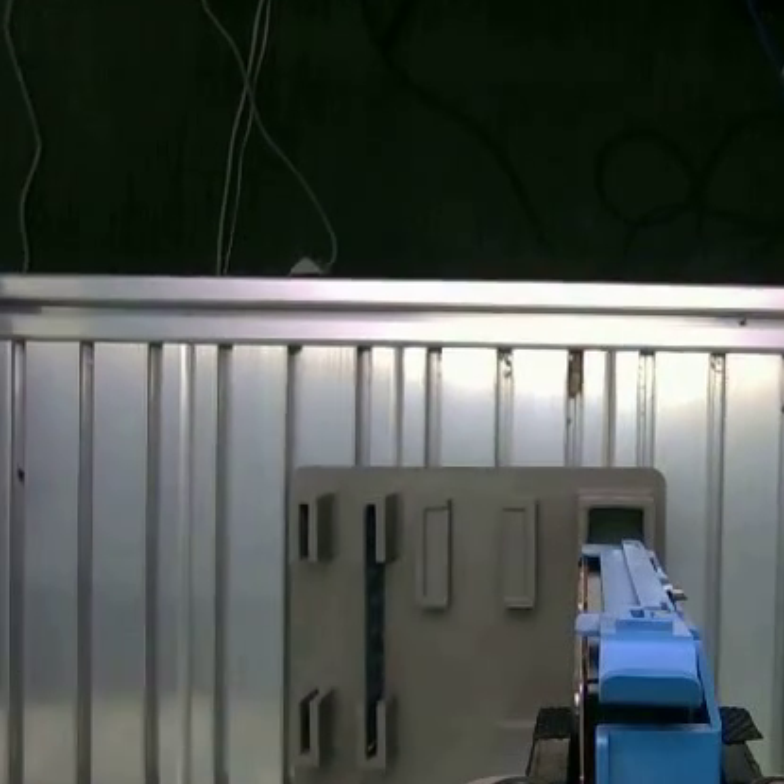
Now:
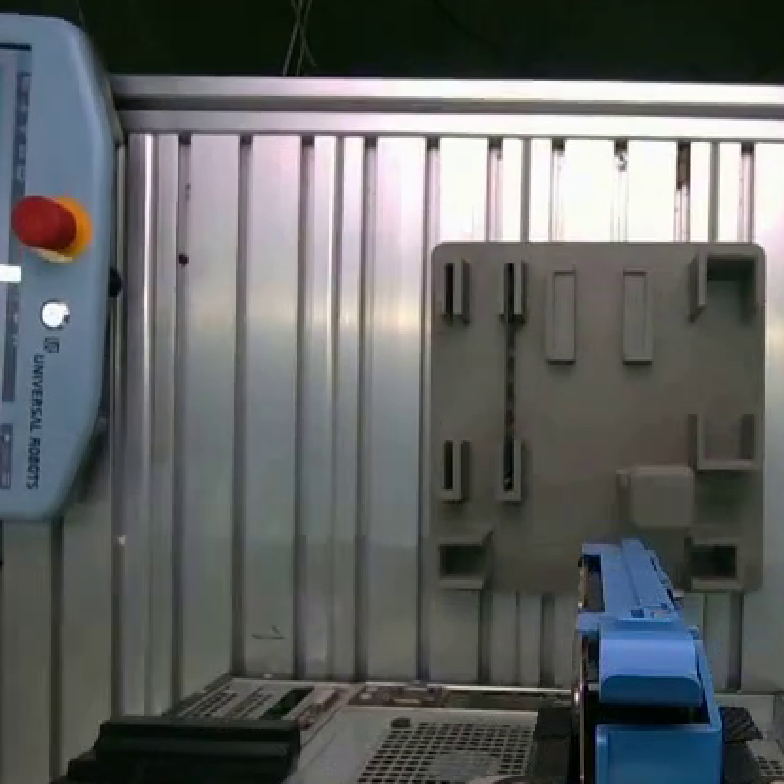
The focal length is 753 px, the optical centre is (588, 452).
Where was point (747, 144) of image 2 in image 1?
[647, 352]
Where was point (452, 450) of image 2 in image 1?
[309, 711]
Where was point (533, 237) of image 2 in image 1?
[406, 458]
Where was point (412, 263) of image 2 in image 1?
[273, 486]
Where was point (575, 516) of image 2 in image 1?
[454, 772]
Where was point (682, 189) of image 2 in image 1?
[576, 400]
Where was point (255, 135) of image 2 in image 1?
[97, 342]
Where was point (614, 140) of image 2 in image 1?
[497, 348]
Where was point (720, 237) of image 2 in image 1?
[617, 458]
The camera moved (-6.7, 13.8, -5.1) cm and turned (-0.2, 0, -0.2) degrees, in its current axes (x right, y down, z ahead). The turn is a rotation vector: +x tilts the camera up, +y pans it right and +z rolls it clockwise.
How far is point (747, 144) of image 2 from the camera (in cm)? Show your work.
In image 1: (647, 352)
Lens distortion: small
With the camera's turn undone = (647, 352) rotated by (0.2, 0, 0.2) degrees = (647, 350)
Shift in y = 350 - 144 = 206 px
Pixels from centre = 350 - 452 = -102 px
Depth = (focal length × move down - pixels from centre × move ahead) / shift = (753 × 13.8 - (-102) × (-5.1)) / 206 = (10391.4 - 520.2) / 206 = 9871.2 / 206 = 47.9 cm
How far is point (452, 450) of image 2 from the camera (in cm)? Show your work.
In image 1: (309, 711)
Lens distortion: small
With the camera's turn undone = (309, 711) rotated by (0.2, 0, 0.2) degrees = (308, 707)
Shift in y = 707 - 450 = 257 px
Pixels from centre = 707 - 452 = 255 px
Depth = (focal length × move down - pixels from centre × move ahead) / shift = (753 × 13.8 - 255 × (-5.1)) / 257 = (10391.4 - (-1300.5)) / 257 = 11691.9 / 257 = 45.5 cm
